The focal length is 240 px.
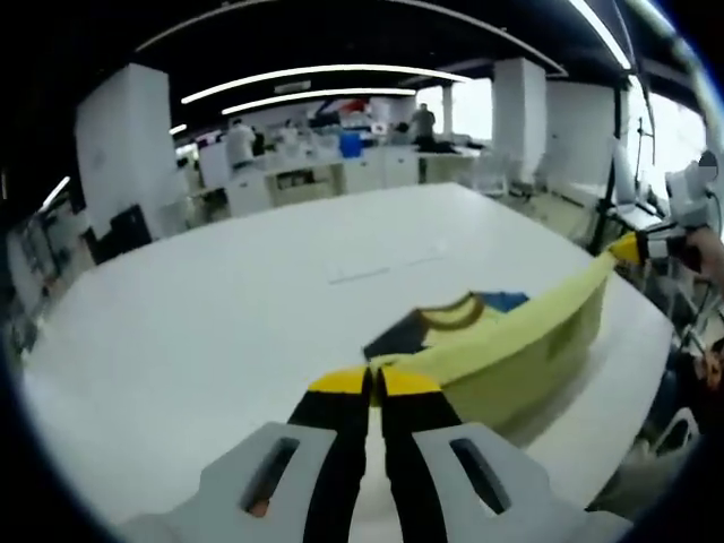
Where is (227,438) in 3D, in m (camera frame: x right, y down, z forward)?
(-0.183, 0.221, 0.206)

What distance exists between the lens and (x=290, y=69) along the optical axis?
3282 mm

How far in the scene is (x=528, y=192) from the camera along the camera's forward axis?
2.71 meters

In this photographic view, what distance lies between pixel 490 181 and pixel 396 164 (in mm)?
1056

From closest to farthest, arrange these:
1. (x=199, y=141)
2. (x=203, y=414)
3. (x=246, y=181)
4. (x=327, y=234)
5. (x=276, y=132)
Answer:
(x=203, y=414) < (x=327, y=234) < (x=246, y=181) < (x=199, y=141) < (x=276, y=132)

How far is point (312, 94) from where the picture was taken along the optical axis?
4968 mm

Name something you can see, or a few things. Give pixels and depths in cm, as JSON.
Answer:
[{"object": "brown collar", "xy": [453, 311], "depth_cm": 39.1}, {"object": "big white table", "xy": [204, 306], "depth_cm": 43.4}, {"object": "pale yellow hem", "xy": [520, 339], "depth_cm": 13.1}]

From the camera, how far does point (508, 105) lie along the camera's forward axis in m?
3.09

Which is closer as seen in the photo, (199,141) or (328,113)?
(199,141)

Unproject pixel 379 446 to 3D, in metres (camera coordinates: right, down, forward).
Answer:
(0.010, 0.203, 0.215)

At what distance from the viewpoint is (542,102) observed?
2.62m

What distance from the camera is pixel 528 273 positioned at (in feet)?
1.53

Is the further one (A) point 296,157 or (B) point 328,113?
(B) point 328,113

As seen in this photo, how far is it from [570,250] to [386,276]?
0.58 m

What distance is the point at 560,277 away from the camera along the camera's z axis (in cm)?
44.1

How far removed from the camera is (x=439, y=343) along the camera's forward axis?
1.099 feet

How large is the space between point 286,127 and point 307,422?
6.60m

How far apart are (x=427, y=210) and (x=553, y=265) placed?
1.530 feet
